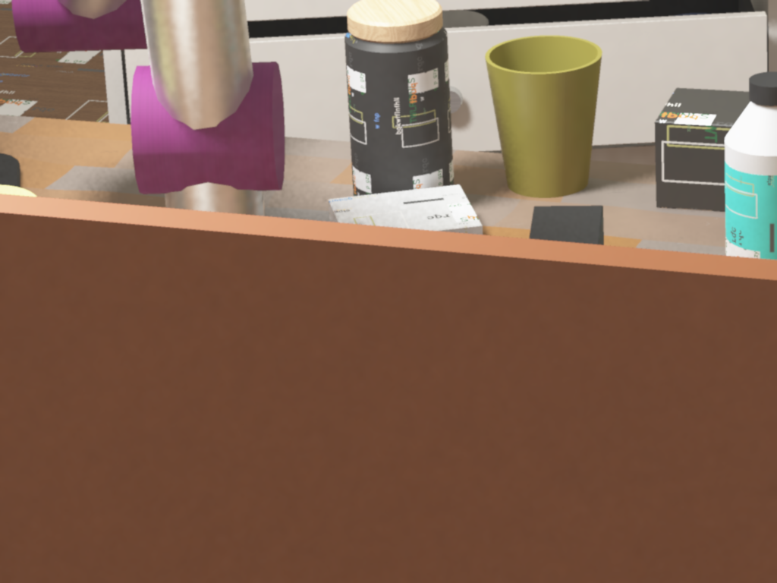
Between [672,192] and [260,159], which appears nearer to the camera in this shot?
[260,159]

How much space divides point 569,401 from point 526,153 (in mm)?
1009

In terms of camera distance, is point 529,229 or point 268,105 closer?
point 268,105

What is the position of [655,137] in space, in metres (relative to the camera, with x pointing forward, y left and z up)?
(2.338, -0.185, 0.106)

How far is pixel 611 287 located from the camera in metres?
1.35

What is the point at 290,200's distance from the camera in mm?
2406

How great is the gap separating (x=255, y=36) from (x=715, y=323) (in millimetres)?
2227

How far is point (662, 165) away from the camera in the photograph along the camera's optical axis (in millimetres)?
2345

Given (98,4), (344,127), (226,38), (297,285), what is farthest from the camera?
(344,127)

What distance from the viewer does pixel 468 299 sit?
4.498ft

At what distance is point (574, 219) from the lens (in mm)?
2227

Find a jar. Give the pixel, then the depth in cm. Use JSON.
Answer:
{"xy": [398, 96], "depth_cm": 231.7}

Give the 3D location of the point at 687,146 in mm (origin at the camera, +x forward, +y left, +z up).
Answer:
(2334, -207, 100)

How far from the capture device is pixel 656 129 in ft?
7.66

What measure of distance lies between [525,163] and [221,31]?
0.35m

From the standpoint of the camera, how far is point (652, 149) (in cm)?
346.8

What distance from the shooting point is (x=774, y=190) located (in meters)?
2.19

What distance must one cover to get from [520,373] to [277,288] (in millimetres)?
108
